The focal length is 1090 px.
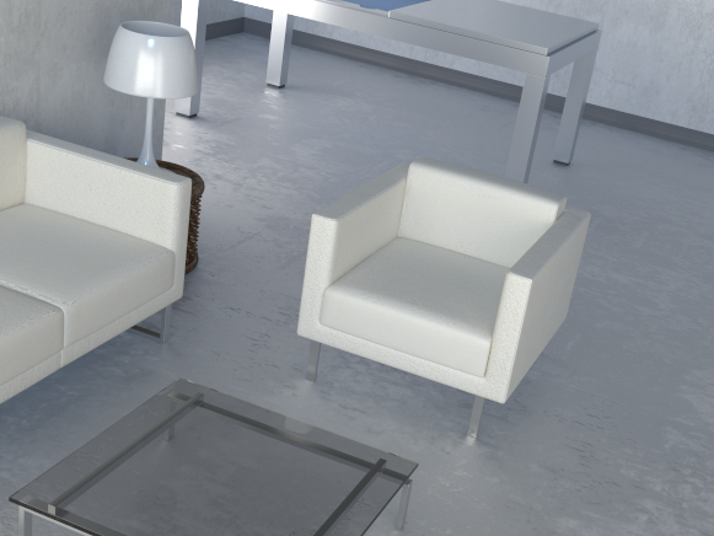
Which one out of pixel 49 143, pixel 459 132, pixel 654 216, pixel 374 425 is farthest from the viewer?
pixel 459 132

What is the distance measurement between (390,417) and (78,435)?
38.7 inches

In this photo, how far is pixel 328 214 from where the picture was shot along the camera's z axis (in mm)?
3524

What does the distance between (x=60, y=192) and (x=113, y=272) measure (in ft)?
1.75

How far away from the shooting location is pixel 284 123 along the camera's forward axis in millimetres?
6543

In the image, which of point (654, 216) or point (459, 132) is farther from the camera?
point (459, 132)

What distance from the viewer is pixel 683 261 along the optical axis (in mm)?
5351

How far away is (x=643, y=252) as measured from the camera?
5378 mm

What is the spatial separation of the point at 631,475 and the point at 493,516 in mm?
577

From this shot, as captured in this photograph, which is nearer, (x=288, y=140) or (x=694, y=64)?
(x=288, y=140)

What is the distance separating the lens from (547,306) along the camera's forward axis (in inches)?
143

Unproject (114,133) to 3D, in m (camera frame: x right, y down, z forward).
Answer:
(-1.01, -0.56, 4.65)

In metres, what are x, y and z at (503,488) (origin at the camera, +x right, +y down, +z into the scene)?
(0.44, 0.67, 3.27)

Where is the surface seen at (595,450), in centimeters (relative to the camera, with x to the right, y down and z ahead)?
(79, 60, 355)

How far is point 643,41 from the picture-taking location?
7.46 metres

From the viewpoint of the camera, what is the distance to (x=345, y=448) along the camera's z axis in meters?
3.01

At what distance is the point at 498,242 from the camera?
12.8ft

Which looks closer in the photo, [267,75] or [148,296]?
[148,296]

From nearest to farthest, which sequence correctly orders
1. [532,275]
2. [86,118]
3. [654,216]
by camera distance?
[532,275]
[86,118]
[654,216]

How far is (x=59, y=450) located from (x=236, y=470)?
2.03 ft

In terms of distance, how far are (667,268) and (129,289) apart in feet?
9.30

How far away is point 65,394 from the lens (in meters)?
3.44

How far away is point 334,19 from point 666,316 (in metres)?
2.37
